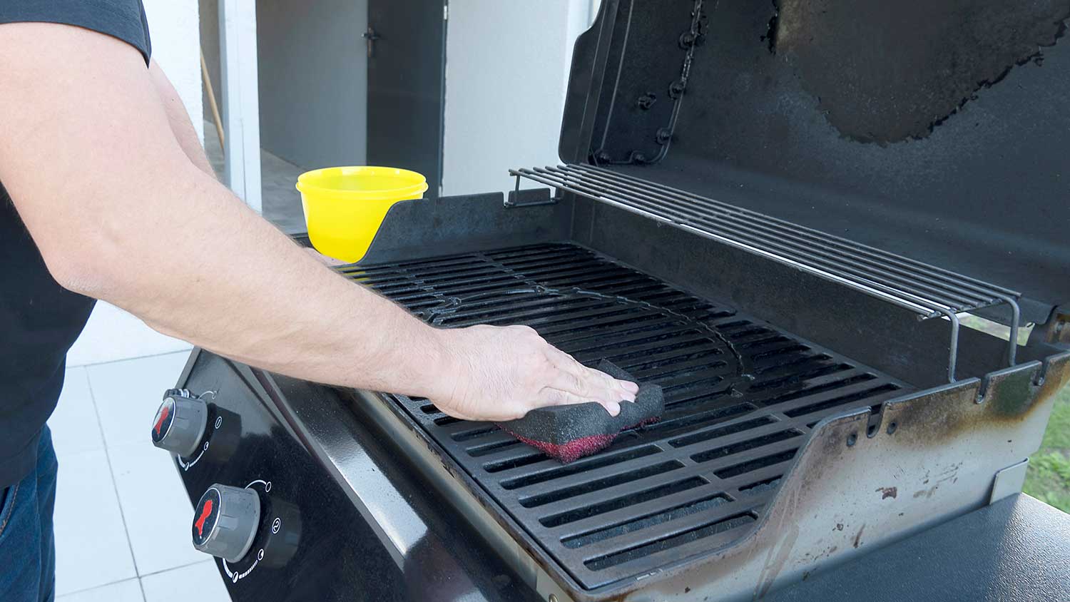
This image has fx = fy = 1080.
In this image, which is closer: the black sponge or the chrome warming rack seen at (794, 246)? The black sponge.
